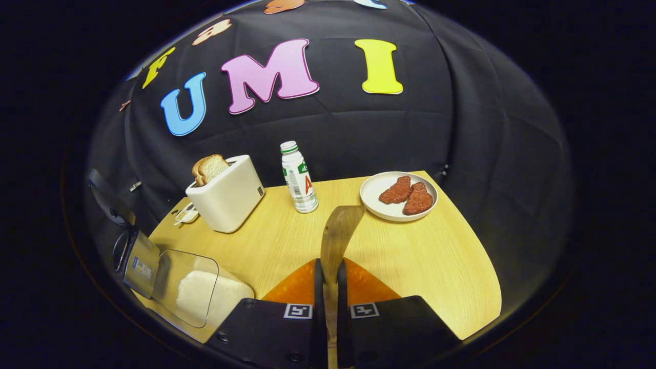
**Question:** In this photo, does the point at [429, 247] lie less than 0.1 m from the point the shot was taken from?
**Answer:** no

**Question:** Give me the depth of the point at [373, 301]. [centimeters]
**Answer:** 6.6 cm

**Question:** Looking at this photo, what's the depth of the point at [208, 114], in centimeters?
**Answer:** 48.1 cm

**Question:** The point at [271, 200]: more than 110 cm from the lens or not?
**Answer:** no

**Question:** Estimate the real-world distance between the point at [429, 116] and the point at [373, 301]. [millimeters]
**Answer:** 736 mm

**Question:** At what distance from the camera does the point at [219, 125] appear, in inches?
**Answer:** 20.4 in

